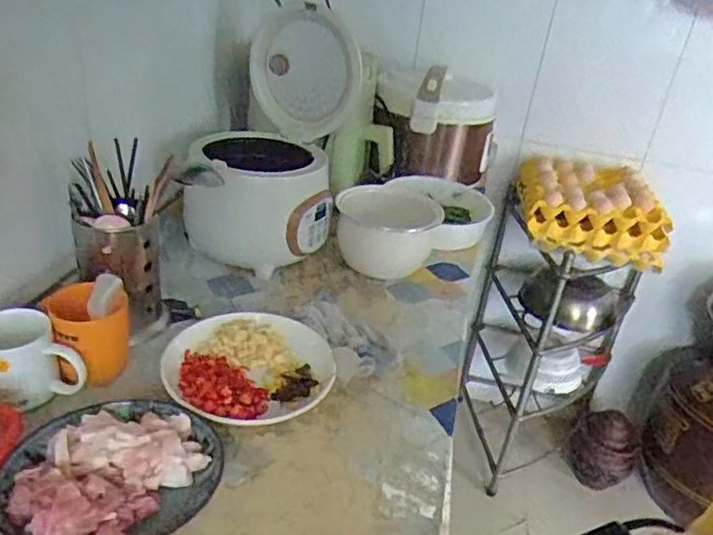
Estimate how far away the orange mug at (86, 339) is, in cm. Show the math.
Edge pixels: (90, 282), (90, 385)
Physical span ≈ 12.1 cm
Span in pixels = 385 - 282 = 103 px
Focal length ≈ 610 px
Distance from the camera = focal length · physical span / span in pixels = 610 · 12.1 / 103 = 71.7 cm
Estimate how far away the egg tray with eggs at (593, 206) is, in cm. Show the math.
Edge pixels: (516, 195), (673, 224)
Physical span ≈ 37.4 cm
Span in pixels = √((673 - 516)² + (224 - 195)²) = 160 px
Distance from the camera = focal length · physical span / span in pixels = 610 · 37.4 / 160 = 142.6 cm
